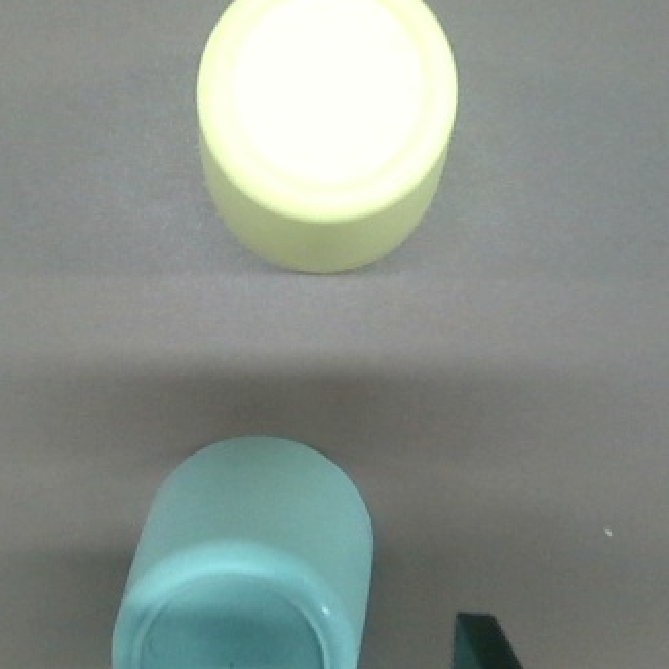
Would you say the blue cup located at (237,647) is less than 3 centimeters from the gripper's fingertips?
yes
